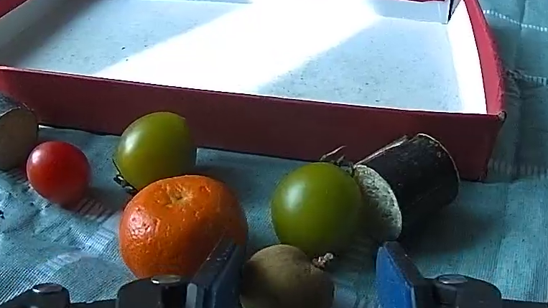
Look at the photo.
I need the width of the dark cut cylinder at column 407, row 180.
About 1.6 inches across.
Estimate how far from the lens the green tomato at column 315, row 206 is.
Around 7.3 inches.
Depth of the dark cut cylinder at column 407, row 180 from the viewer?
7.7 inches.
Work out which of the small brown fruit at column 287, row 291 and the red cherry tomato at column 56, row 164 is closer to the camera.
The small brown fruit is nearer.
